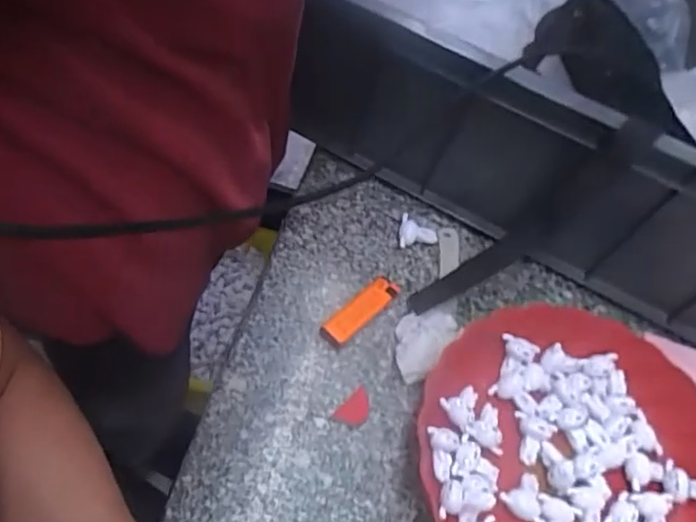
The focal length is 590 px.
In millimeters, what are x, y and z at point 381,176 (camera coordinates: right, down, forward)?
(32, -85, 599)

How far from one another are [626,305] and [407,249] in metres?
0.21

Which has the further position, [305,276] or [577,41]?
[577,41]

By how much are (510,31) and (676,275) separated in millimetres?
259

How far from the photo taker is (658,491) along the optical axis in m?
0.48

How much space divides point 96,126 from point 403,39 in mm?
276

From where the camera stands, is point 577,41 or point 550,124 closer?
point 550,124

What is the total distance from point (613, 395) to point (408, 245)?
8.22 inches

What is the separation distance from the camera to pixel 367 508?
1.395 feet

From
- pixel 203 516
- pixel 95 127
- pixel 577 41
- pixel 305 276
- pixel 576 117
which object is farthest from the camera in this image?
pixel 577 41

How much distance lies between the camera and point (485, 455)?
46.0 cm

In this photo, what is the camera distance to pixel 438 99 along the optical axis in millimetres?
503

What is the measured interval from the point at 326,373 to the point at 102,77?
28.7 centimetres

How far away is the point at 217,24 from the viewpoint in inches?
11.90

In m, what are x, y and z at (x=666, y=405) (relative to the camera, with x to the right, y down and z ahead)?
(0.250, 0.115, 0.493)

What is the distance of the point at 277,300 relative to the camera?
0.50 meters

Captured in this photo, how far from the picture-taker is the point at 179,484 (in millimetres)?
401

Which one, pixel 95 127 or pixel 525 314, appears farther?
pixel 525 314

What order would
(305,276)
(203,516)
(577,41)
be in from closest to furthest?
(203,516) → (305,276) → (577,41)

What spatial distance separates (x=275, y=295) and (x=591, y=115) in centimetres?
27.9

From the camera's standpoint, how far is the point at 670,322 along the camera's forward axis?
56.3cm

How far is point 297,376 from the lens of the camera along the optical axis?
1.535ft

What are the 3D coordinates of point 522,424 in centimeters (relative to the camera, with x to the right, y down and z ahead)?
(13.5, 12.8, 47.4)
